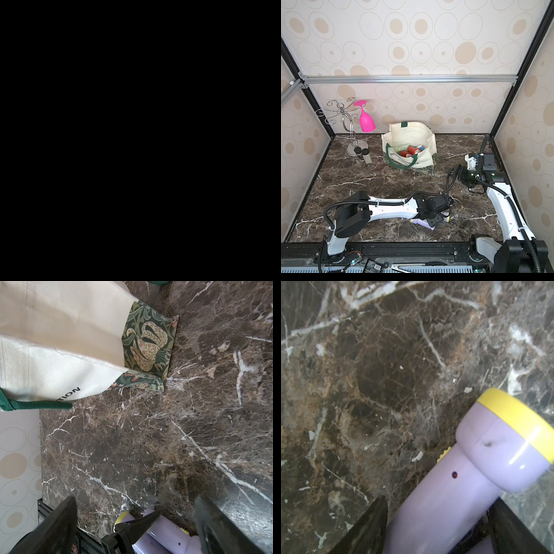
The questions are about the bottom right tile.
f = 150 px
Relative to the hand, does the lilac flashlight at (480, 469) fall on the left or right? right
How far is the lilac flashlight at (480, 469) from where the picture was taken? 7.0 cm
